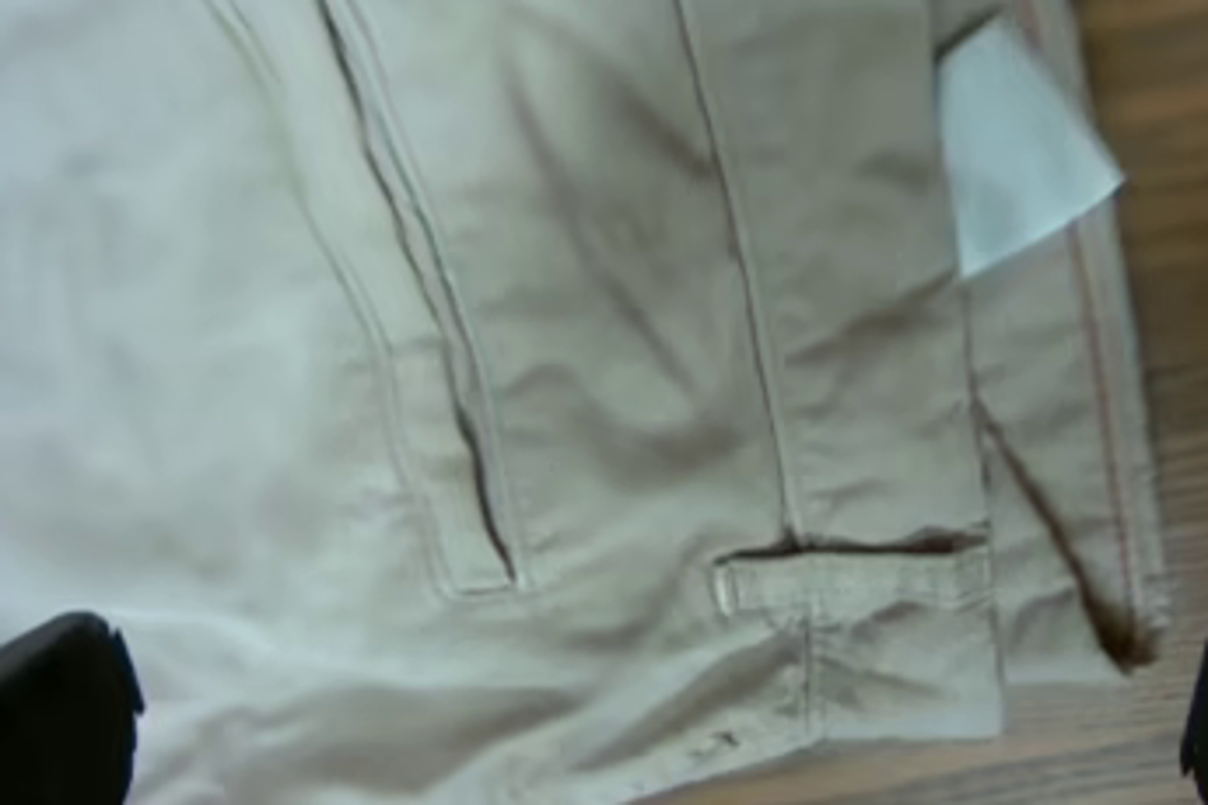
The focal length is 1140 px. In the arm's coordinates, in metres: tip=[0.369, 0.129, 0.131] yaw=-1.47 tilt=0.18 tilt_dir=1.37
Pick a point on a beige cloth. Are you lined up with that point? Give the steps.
Beige cloth: pixel (302, 19)
Spot straight below the gripper: (787, 178)
Gap right in the image: about -0.101 m
Gap up in the image: about 0.027 m
Image right, in the arm's axes = (cos(yaw), sin(yaw)) = (cos(-1.47), sin(-1.47)) = (0.101, -0.995)
Image up, in the arm's axes = (-sin(yaw), cos(yaw)) = (0.995, 0.101)
Move = gap right * image right + gap up * image up = -0.101 * (0.101, -0.995) + 0.027 * (0.995, 0.101) = (0.017, 0.103) m
New position = tip + move = (0.369, 0.129) + (0.017, 0.103) = (0.386, 0.232) m
Length of the move = sqrt(0.017^2 + 0.103^2) = 0.104 m
Lined up (within 0.02 m)? 0.104 >= 0.02, so no
